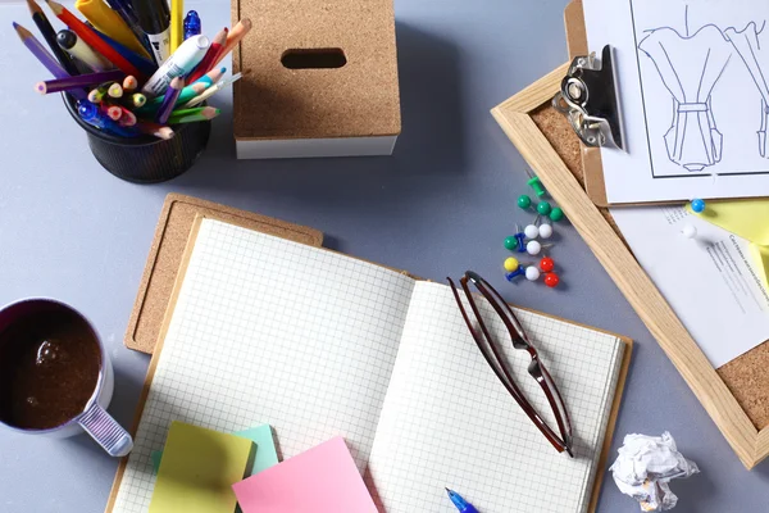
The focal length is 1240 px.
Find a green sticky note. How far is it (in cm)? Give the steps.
Location: (260, 449)
Opposite edges: (153, 461), (274, 446)
Apparent size = sqrt((274 - 153)**2 + (461 - 446)**2) = 122 px
True size ~ 7.8 cm
Depth = focal length * true size / apparent size = 1240 * 7.8 / 122 = 79.3 cm
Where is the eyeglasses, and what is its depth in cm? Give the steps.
Location: (505, 367)
Opposite edges: (463, 276), (573, 455)
Apparent size = sqrt((573 - 463)**2 + (455 - 276)**2) = 210 px
True size ~ 13.6 cm
Depth = focal length * true size / apparent size = 1240 * 13.6 / 210 = 80.3 cm
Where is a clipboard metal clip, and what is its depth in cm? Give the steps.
Location: (592, 100)
Opposite edges: (585, 57), (600, 145)
Apparent size = sqrt((600 - 585)**2 + (145 - 57)**2) = 89 px
True size ~ 6.0 cm
Depth = focal length * true size / apparent size = 1240 * 6.0 / 89 = 83.6 cm
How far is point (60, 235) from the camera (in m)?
0.812
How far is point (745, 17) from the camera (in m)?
0.854
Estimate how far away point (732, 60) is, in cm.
84.7
